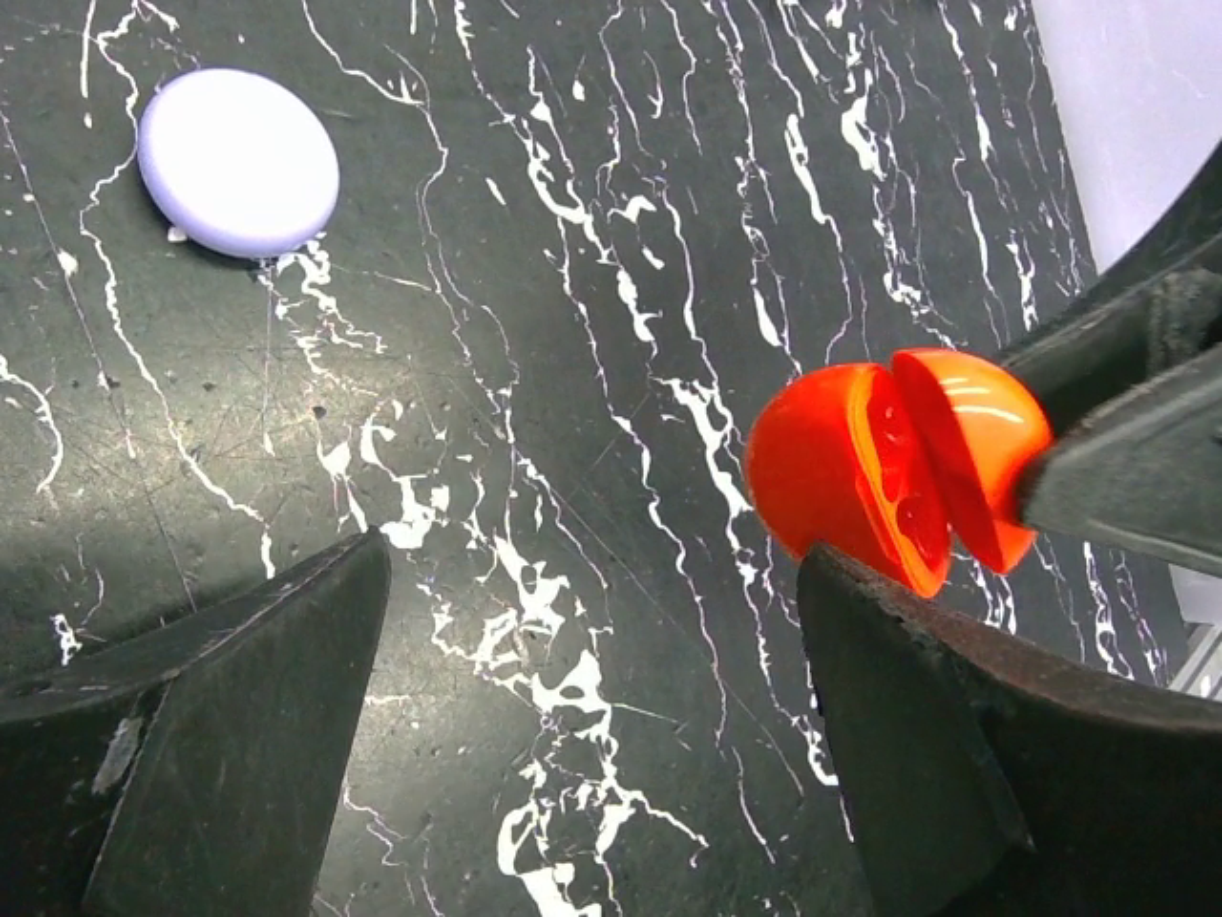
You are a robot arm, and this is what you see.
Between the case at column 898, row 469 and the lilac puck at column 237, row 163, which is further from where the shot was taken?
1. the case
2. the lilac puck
2. the lilac puck
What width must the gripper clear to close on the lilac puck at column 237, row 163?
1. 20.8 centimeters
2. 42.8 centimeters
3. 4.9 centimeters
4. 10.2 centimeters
3. 4.9 centimeters
